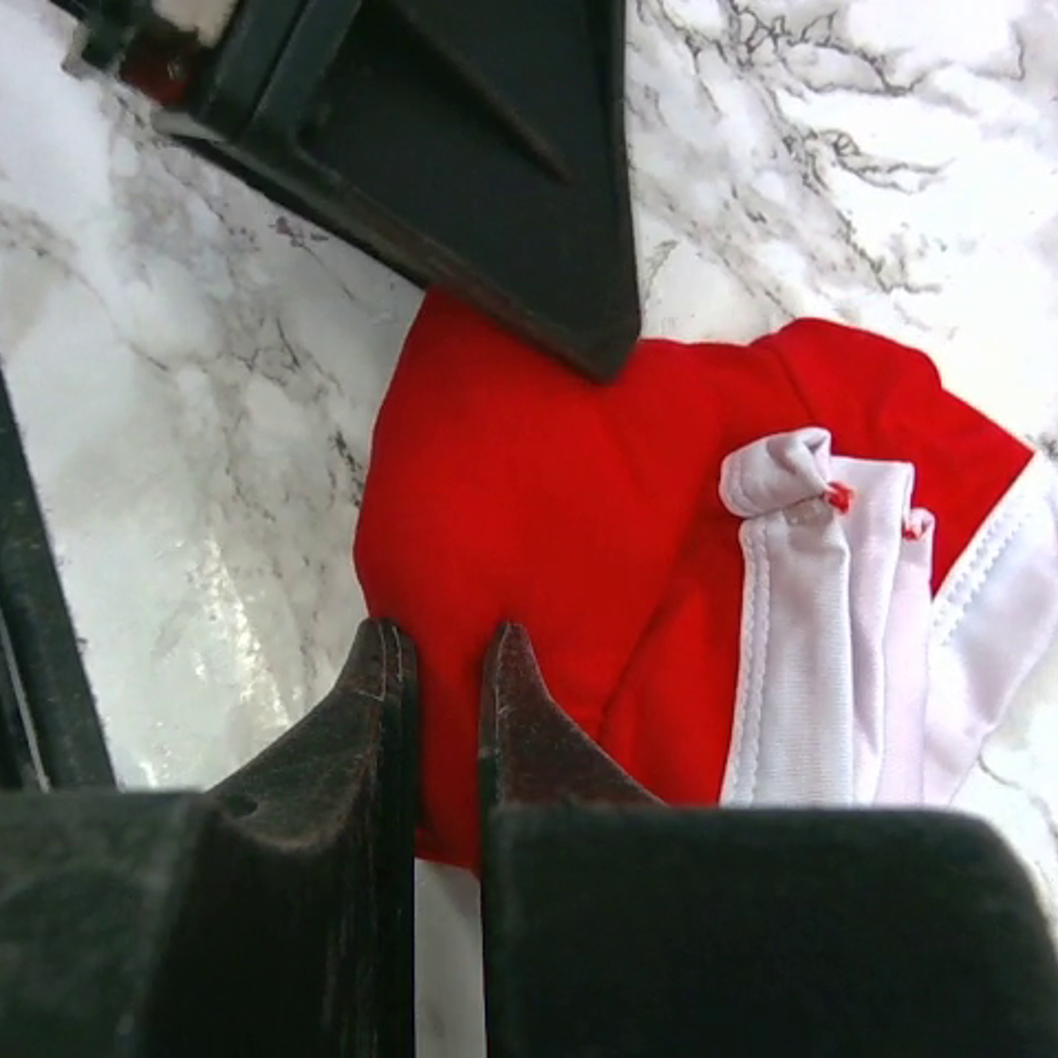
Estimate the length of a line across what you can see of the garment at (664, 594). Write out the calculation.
Actual size ≈ 12.1 cm
Edges: (358, 571), (1056, 624)
Size in the image = √((1056 − 358)² + (624 − 571)²) = 700 px
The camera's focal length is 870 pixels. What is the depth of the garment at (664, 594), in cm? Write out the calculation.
Depth = focal length × actual size / size in the image = 870 × 12.1 / 700 = 15.0 cm
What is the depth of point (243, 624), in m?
0.178
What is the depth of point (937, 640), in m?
0.148
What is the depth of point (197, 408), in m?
0.195
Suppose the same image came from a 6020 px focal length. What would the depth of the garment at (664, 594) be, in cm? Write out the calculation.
Depth = focal length × actual size / size in the image = 6020 × 12.1 / 700 = 104.1 cm
